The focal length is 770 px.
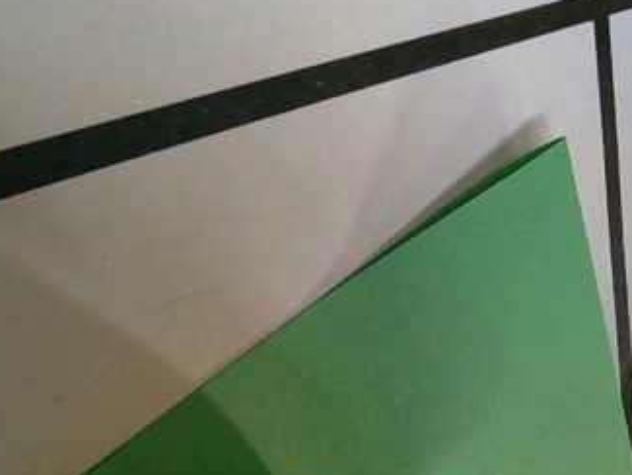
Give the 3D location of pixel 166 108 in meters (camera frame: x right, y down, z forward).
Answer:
(-0.014, -0.012, 0.076)

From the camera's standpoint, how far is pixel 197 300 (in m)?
0.08

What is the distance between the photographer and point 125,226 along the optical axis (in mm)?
75

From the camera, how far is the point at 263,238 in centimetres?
8.4

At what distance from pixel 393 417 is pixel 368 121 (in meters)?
0.04

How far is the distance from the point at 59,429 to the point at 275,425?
2.5cm

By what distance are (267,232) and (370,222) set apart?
0.047ft

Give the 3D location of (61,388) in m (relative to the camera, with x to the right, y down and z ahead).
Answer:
(-0.024, 0.014, 0.074)

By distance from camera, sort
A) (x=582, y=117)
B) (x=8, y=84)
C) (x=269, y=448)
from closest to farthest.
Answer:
(x=8, y=84) < (x=269, y=448) < (x=582, y=117)

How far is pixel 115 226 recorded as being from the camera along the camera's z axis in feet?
0.24

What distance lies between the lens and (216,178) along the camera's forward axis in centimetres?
8.0

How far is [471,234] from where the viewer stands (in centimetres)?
10.2

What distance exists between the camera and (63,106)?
0.07m

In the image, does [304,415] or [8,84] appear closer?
[8,84]

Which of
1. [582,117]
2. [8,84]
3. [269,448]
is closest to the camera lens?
[8,84]

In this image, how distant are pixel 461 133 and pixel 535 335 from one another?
3.5cm

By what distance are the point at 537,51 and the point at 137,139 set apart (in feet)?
0.20

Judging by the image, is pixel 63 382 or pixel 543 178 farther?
pixel 543 178

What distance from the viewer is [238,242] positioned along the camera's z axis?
0.271ft

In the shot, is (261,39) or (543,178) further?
(543,178)

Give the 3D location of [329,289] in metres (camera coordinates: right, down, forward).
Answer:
(0.002, 0.006, 0.091)

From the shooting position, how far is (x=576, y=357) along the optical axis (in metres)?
0.12
